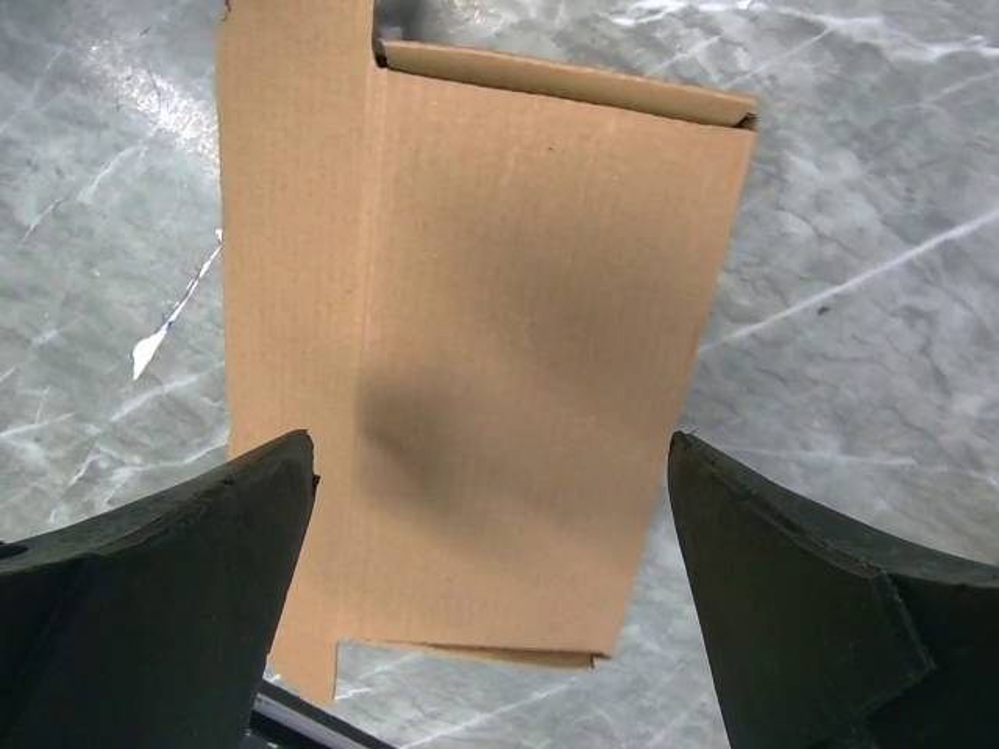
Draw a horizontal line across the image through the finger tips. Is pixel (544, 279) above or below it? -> above
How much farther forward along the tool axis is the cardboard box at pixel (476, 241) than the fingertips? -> 1.6in
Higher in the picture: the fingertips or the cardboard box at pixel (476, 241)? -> the cardboard box at pixel (476, 241)
